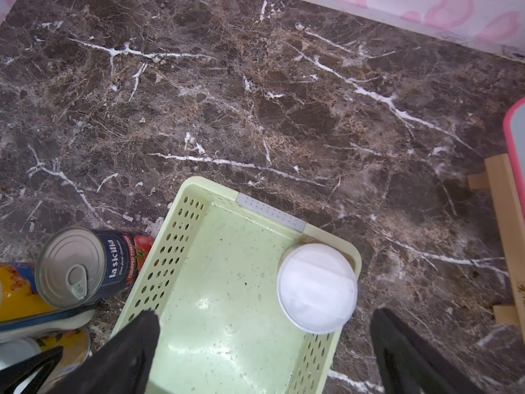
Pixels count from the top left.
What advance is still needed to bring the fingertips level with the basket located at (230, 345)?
Approx. 11.7 cm.
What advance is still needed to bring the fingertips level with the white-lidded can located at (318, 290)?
Approx. 6.9 cm.
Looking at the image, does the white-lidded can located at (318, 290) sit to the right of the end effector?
Yes.
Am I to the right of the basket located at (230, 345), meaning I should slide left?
Yes.
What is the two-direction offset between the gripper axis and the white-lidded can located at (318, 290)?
4.5 cm right, 5.8 cm down.
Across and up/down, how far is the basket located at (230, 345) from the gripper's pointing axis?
4.3 cm left, 20.5 cm down.
